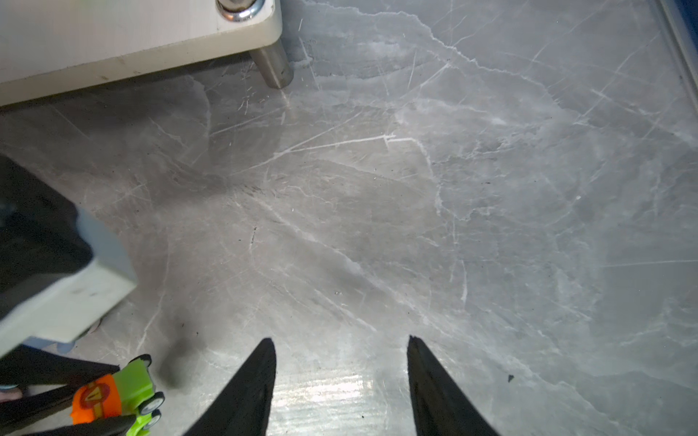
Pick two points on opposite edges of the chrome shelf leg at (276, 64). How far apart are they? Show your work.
Real span: about 2.3 cm
Edges: (260, 72), (287, 60)
Span in the image = sqrt((287 - 260)^2 + (72 - 60)^2) = 30 px
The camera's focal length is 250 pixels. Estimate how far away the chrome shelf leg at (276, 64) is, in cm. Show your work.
Depth = focal length * real span / span in the image = 250 * 2.3 / 30 = 19.2 cm
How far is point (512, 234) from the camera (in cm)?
17.7
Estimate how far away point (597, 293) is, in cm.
16.7
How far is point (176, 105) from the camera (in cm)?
21.7
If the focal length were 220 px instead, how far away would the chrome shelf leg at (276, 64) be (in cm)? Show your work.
Depth = focal length * real span / span in the image = 220 * 2.3 / 30 = 16.9 cm
